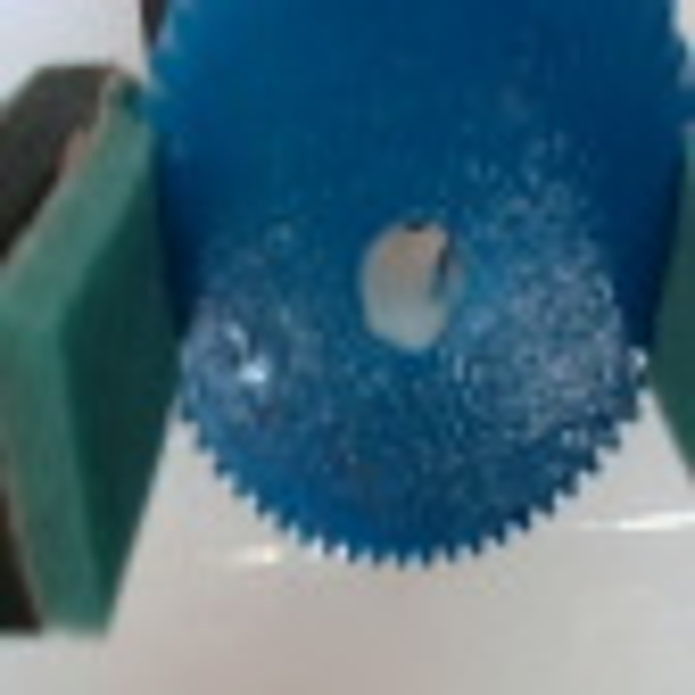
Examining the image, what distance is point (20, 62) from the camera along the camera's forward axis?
0.336 meters

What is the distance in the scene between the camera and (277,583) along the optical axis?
385 mm

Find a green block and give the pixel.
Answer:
[86, 351]

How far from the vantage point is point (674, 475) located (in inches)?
14.19

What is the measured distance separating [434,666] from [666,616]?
0.164m

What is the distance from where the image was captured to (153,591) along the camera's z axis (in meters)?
0.387

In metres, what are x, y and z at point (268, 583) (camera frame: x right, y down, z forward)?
(-0.053, 0.151, 0.385)

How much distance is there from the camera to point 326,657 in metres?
0.404

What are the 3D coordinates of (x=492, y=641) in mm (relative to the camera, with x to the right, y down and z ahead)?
(98, 201, 396)

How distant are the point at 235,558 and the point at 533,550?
0.620 feet

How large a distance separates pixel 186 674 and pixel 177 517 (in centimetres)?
14.1

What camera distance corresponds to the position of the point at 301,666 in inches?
16.02

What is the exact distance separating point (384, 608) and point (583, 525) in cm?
14.0

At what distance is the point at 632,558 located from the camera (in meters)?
0.372

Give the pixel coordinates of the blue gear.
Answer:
[409,310]

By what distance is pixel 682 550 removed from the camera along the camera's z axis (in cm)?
36.6
